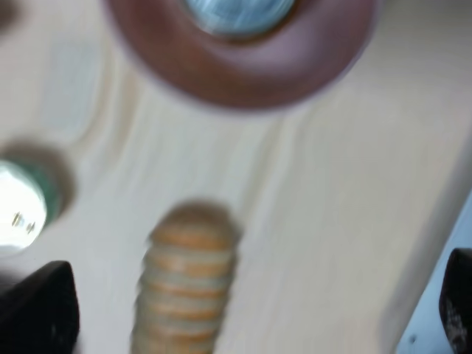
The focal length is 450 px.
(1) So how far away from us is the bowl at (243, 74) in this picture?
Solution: roughly 30.6 cm
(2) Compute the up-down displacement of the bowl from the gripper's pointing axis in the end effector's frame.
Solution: up: 2.2 cm
